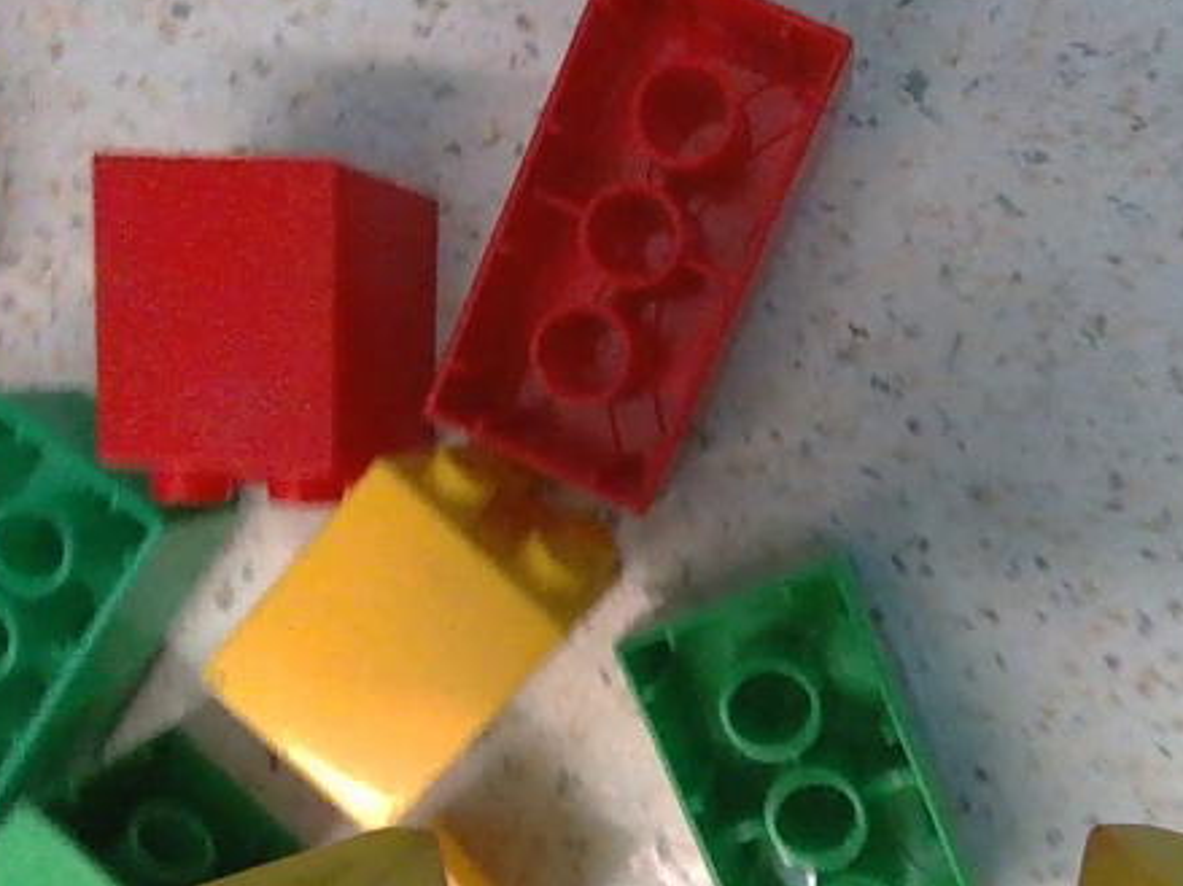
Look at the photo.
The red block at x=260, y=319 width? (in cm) 4.3 centimeters.
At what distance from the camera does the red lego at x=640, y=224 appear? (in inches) 5.4 inches.
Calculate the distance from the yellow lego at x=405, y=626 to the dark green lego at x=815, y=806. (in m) 0.059 meters.
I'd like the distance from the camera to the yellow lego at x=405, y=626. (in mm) 129 millimeters.
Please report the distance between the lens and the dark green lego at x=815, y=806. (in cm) 14.3 centimeters.
